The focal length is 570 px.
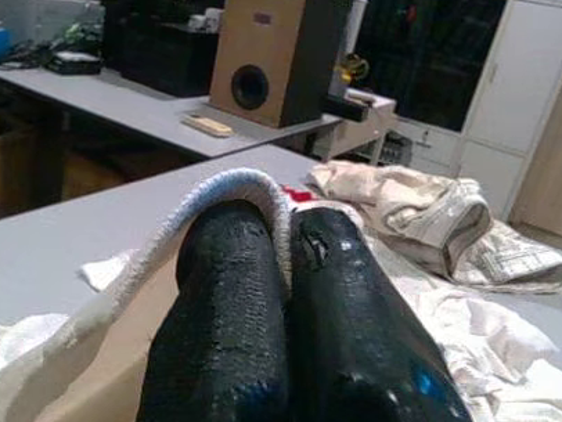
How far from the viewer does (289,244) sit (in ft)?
0.273

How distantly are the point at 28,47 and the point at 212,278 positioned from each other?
1602 millimetres

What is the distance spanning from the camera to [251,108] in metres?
1.383

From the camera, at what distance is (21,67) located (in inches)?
54.10

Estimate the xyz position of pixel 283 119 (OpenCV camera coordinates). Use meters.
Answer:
(0.003, -0.224, 1.380)

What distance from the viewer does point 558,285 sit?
896 millimetres

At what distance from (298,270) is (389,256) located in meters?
0.776

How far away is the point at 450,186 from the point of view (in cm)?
81.5

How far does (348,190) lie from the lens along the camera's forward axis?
960 mm

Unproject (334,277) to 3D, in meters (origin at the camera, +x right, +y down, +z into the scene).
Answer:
(0.007, 0.008, 0.072)

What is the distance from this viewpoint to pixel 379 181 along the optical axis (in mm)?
921

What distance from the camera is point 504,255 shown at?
2.885 ft

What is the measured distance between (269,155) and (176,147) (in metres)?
0.194

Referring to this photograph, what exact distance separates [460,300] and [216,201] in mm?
655

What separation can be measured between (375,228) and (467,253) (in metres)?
0.149

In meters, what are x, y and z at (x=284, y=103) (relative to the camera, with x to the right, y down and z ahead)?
(0.006, -0.261, 1.357)

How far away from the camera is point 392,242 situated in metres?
0.850
